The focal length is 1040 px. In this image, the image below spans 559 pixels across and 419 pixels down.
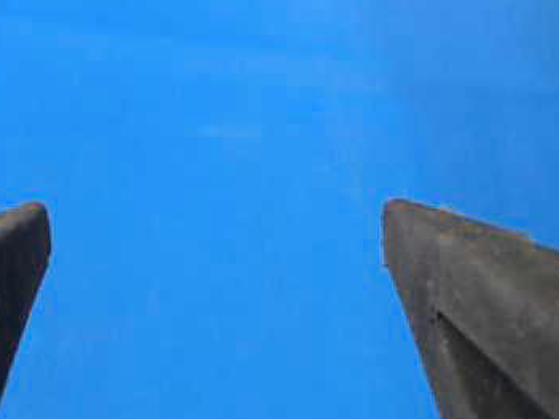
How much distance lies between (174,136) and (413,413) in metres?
0.179

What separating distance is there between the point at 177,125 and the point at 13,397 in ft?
0.561

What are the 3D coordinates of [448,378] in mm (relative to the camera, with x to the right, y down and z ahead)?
(21, 21, 133)

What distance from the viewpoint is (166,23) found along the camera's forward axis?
56.4 cm

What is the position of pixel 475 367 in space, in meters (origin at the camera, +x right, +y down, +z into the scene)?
(0.024, 0.020, 0.130)

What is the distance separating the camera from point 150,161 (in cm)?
49.3

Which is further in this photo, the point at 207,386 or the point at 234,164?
the point at 234,164

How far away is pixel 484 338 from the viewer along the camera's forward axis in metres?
0.117

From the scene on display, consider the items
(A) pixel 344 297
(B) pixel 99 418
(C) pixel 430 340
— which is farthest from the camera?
(A) pixel 344 297

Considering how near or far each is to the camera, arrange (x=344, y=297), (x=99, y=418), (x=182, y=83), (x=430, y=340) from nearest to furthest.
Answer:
(x=430, y=340)
(x=99, y=418)
(x=344, y=297)
(x=182, y=83)

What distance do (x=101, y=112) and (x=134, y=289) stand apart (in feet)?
0.360

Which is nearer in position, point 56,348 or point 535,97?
point 56,348

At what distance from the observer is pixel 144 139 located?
50.2 centimetres

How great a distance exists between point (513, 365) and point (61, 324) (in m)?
0.336

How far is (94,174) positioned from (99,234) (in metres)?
0.037

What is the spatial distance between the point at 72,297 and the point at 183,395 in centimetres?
6.5

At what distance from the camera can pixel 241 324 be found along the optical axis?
1.444 feet

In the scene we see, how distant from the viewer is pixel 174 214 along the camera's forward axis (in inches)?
18.67

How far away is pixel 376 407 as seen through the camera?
1.395 ft

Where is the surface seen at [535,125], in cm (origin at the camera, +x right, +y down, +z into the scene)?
(13.6, -4.5, 55.5)

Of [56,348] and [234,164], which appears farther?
[234,164]

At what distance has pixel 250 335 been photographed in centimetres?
43.7

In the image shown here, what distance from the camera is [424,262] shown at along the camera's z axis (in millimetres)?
138
